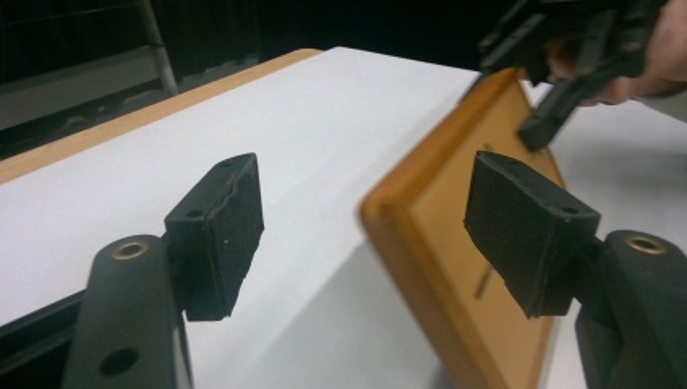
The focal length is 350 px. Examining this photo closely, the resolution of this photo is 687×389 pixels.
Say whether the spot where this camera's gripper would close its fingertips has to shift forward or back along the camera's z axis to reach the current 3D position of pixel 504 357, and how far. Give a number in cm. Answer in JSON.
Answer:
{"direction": "forward", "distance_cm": 3.6}

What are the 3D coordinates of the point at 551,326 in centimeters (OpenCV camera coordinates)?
(11.6, 7.4, 19.5)

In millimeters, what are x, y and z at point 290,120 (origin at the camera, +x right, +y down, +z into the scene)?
(-62, -86, 410)

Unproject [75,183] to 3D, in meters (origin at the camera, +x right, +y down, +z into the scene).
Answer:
(-0.238, -0.010, 0.309)

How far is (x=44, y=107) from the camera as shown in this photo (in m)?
1.439

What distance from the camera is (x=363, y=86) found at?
492 millimetres

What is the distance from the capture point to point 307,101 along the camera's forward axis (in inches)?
17.79

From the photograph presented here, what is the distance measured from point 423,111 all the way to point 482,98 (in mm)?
240

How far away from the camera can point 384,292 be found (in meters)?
0.218

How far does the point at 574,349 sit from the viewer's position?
188mm

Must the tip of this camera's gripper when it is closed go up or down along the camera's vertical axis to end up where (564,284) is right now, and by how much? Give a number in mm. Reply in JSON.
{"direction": "down", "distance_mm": 24}

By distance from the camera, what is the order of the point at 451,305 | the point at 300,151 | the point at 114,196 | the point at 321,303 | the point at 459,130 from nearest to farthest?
the point at 451,305
the point at 459,130
the point at 321,303
the point at 114,196
the point at 300,151

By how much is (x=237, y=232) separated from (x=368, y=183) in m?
0.228

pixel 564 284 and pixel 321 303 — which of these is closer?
pixel 564 284

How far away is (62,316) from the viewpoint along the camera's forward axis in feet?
0.211

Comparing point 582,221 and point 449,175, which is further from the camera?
point 449,175

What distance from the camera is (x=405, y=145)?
0.364m

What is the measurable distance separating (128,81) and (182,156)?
161.0cm

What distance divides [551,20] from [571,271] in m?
0.228

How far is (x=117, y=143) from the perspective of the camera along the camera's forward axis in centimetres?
36.6

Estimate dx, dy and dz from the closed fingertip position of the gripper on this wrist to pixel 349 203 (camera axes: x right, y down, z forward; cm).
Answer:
(0.0, 1.2, 18.1)

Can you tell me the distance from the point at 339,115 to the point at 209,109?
16.2 centimetres

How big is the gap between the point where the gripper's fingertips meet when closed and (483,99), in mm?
121

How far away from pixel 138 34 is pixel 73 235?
170.9 cm

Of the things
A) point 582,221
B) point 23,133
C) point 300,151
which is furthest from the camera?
point 23,133

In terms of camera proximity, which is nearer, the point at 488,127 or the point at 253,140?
the point at 488,127

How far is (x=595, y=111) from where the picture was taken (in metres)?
0.434
